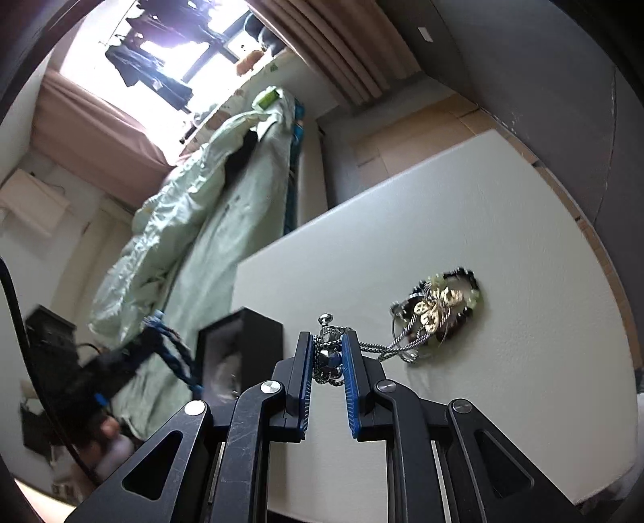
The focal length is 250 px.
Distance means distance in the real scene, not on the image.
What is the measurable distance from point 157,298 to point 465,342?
36.30 inches

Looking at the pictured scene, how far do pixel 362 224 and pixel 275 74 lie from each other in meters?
1.55

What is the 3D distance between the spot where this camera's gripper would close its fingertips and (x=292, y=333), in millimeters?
149

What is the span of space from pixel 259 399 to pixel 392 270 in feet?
0.59

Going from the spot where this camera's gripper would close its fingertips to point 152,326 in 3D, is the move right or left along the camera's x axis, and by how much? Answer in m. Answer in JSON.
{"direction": "left", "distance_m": 0.165}

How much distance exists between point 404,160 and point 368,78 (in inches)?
27.94

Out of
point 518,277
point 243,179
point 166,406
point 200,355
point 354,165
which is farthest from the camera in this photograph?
point 354,165

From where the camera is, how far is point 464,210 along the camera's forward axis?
0.20 metres

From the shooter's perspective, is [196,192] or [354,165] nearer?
[196,192]

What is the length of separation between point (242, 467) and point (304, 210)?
733 millimetres

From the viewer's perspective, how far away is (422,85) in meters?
1.08

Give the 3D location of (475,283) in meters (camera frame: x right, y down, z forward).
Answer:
(0.117, 0.005, 0.167)

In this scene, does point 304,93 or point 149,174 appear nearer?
point 304,93

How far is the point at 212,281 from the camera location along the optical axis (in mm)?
458

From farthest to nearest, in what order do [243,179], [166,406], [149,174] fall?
1. [149,174]
2. [243,179]
3. [166,406]

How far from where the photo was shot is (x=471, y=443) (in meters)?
0.04

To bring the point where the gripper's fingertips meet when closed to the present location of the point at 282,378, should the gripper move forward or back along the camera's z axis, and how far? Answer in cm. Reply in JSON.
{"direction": "back", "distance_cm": 4.4}

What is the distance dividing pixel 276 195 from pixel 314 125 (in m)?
0.98

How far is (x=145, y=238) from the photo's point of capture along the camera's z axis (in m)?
1.02

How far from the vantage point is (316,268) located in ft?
0.95

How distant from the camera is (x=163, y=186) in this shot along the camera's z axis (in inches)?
57.71

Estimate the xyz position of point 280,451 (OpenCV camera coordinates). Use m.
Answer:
(-0.046, 0.179, 0.205)

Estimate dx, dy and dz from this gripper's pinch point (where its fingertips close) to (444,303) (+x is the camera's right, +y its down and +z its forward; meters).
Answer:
(0.092, -0.015, 0.049)

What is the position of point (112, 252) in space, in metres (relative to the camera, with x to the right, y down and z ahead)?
(-1.969, -0.224, 1.661)

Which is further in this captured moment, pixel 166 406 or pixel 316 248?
pixel 166 406

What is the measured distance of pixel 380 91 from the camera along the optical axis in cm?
117.6

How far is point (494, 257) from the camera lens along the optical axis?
0.542ft
